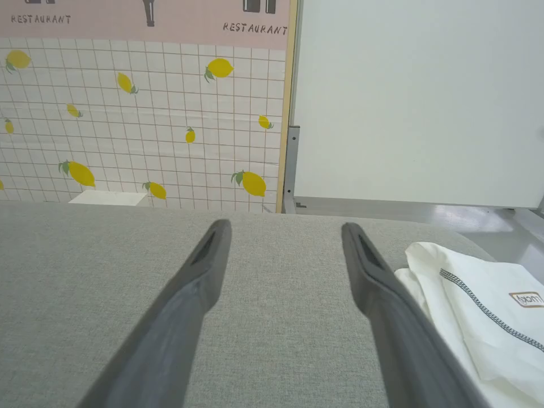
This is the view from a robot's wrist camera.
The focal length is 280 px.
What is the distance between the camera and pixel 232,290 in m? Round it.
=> 0.28
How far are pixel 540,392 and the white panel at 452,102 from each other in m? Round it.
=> 1.02
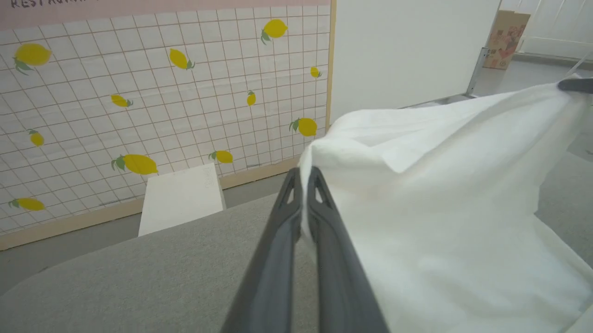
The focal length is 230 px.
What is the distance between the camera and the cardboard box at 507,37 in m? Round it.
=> 2.05
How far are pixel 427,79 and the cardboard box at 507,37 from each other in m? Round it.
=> 1.66
